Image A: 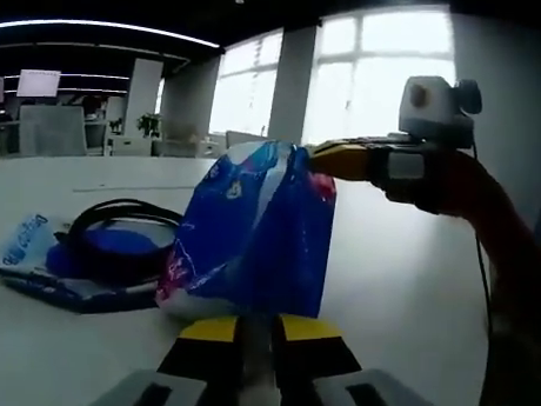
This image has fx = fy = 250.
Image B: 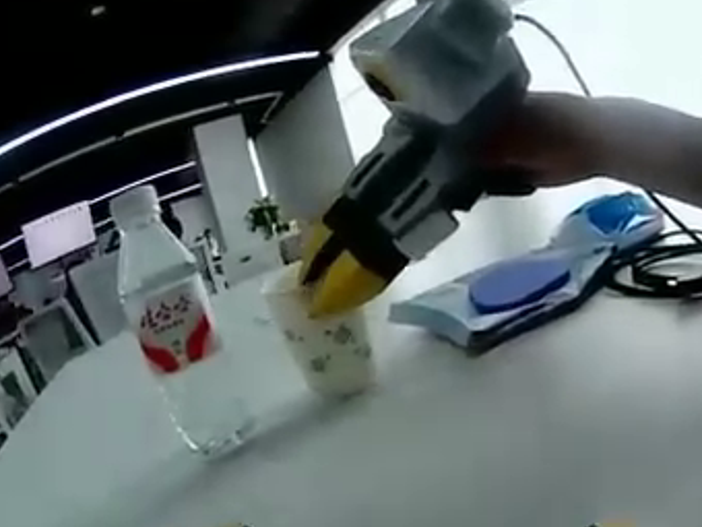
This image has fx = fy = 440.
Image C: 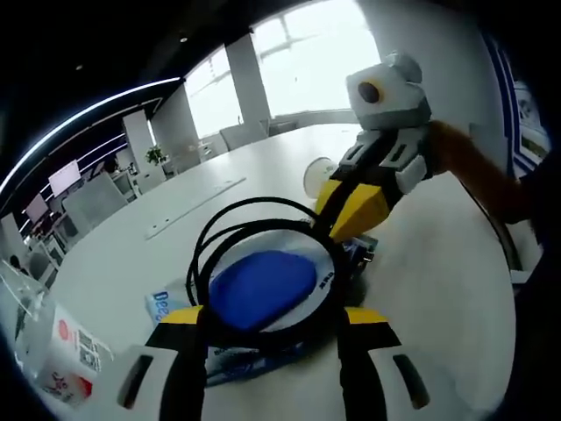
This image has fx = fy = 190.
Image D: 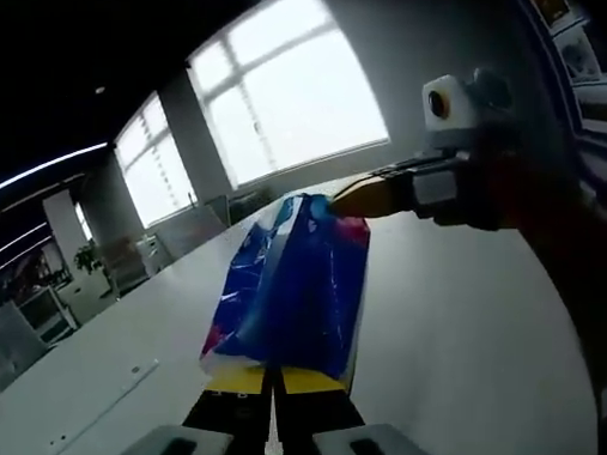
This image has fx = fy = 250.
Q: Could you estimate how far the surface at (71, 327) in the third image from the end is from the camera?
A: Roughly 7.1 feet
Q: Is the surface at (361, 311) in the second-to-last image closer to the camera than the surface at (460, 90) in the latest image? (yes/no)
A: Yes
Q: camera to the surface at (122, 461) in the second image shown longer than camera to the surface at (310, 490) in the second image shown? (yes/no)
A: Yes
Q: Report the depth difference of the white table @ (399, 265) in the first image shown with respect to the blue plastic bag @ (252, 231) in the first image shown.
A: Roughly 0.5 feet
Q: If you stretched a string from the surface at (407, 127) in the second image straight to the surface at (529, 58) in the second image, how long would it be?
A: Roughly 9.9 feet
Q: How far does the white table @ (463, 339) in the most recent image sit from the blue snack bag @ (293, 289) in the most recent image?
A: Roughly 0.7 feet
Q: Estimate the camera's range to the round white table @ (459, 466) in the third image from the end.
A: Roughly 0.6 feet
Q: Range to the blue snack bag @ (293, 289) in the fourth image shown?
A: Roughly 0.4 feet
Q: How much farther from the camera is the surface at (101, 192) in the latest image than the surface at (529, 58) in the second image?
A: 5.5 feet
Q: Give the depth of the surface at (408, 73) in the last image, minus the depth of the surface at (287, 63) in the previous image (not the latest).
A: -1.1 feet
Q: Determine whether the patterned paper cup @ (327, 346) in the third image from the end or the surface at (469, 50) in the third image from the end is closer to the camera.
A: The surface at (469, 50) in the third image from the end
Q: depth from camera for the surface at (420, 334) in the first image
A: Roughly 0.5 feet
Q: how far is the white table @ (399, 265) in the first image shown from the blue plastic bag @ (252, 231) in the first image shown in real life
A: Roughly 0.8 feet
